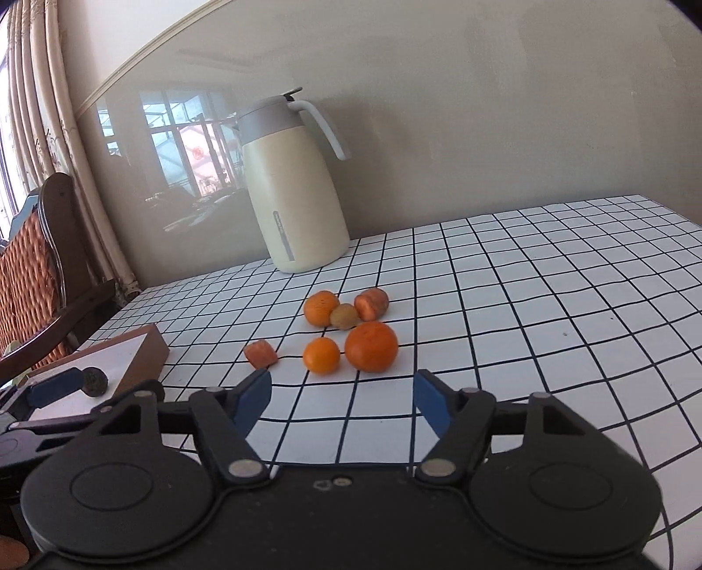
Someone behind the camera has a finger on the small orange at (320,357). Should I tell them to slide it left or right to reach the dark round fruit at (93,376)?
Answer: left
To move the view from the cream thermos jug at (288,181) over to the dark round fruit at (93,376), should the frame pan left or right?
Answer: left
